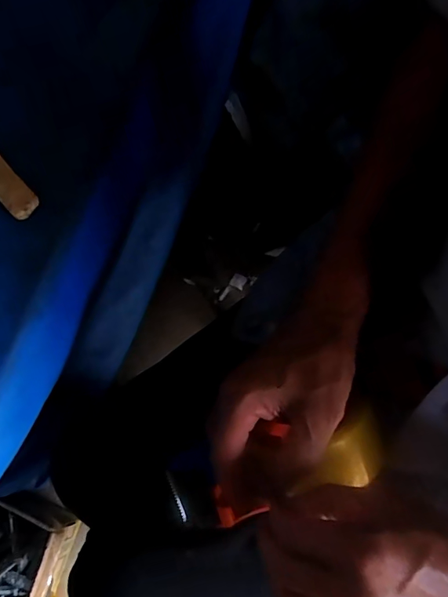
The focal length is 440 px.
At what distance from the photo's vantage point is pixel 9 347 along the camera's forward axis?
0.925ft

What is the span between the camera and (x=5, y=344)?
281 mm

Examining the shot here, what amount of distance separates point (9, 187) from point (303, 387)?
0.251 meters

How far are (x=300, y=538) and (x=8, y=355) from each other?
0.221 meters

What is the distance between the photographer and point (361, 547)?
9.03 inches

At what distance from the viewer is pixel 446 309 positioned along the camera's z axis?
1.022ft

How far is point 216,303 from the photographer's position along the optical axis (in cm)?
98.0

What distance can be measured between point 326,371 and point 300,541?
104 millimetres

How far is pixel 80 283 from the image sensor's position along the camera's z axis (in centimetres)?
35.7

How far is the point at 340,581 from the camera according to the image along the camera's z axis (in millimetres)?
224

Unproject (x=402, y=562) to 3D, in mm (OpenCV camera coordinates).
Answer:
(90, 138, 226)

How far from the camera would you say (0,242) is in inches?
12.02

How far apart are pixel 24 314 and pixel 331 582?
0.815 feet

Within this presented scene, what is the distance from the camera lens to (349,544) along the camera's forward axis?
0.233 m

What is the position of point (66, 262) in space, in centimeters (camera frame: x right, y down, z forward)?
(-12.0, -2.5, 32.3)

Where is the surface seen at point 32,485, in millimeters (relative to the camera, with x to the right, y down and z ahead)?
(-297, 291, 615)
